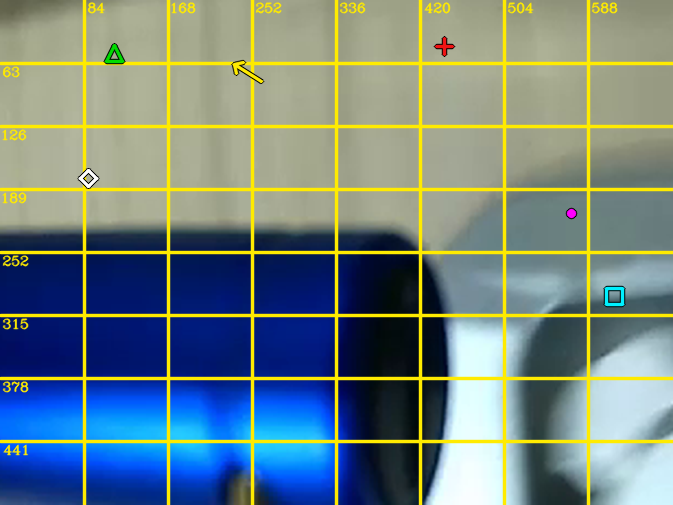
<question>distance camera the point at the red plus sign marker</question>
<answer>4.2 inches</answer>
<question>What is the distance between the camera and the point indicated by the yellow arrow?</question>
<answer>4.4 inches</answer>
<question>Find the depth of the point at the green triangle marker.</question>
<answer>4.5 inches</answer>
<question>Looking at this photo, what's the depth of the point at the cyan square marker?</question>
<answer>4.1 inches</answer>
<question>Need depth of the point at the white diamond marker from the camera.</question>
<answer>4.5 inches</answer>
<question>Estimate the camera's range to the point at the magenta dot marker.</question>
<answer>4.1 inches</answer>
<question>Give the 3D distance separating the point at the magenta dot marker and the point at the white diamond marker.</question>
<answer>1.7 inches</answer>
